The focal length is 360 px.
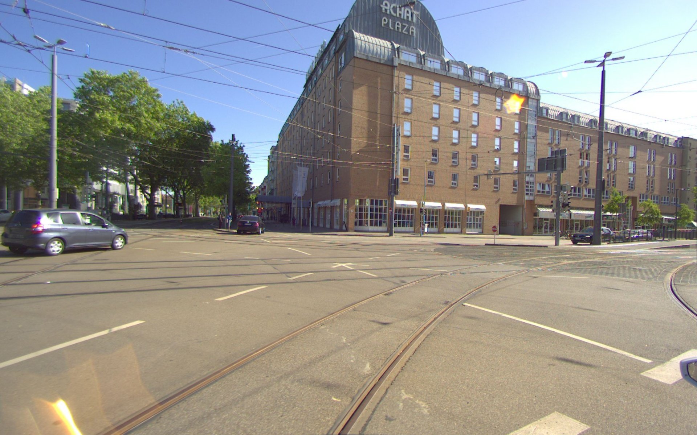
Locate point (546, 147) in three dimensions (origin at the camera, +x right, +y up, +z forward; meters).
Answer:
(30.58, 10.94, 55.94)

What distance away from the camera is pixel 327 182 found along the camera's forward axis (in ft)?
164

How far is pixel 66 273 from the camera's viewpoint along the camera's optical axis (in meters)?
8.65

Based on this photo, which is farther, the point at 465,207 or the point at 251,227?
the point at 465,207

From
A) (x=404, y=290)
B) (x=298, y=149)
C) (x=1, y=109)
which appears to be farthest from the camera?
(x=298, y=149)

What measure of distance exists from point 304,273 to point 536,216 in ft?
182

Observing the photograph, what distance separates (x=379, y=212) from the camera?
4998cm

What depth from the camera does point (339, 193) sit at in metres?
43.9

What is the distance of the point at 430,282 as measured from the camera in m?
8.91

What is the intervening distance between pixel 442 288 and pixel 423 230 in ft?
117

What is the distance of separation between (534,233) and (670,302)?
176 feet

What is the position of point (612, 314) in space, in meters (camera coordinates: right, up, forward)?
(4.53, -1.57, 6.19)

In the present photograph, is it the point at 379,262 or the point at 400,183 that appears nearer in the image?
the point at 379,262

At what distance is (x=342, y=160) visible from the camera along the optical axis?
141 feet

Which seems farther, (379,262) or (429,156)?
(429,156)

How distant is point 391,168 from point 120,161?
37.3 meters

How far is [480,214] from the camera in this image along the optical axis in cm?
4964

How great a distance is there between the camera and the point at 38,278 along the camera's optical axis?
314 inches

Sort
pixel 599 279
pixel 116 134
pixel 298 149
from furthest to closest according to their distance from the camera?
pixel 298 149
pixel 116 134
pixel 599 279

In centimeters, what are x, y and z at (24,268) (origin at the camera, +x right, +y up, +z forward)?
(-826, -116, 904)

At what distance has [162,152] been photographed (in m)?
53.1

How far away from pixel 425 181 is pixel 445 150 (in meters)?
5.18

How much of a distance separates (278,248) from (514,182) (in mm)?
46256
